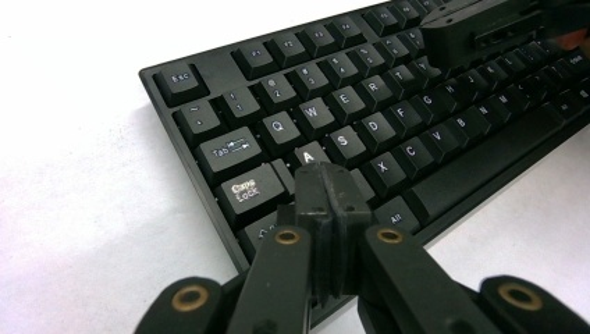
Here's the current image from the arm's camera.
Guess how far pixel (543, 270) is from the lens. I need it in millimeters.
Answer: 149 millimeters
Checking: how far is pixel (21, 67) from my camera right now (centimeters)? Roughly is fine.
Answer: 14 centimeters
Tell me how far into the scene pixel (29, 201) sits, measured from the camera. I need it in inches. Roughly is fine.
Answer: 5 inches
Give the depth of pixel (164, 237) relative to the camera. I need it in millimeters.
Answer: 122 millimeters
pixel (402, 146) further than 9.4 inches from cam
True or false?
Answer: false
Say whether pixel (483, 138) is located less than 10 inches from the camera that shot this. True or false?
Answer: true
